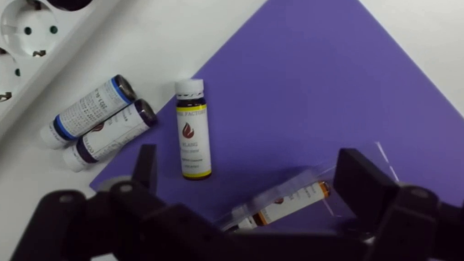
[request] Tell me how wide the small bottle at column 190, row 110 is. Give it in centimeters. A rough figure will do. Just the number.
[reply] 2
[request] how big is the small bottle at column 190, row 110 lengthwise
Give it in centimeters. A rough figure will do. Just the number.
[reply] 8
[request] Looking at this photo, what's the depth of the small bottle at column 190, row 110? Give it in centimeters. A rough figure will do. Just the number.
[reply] 25
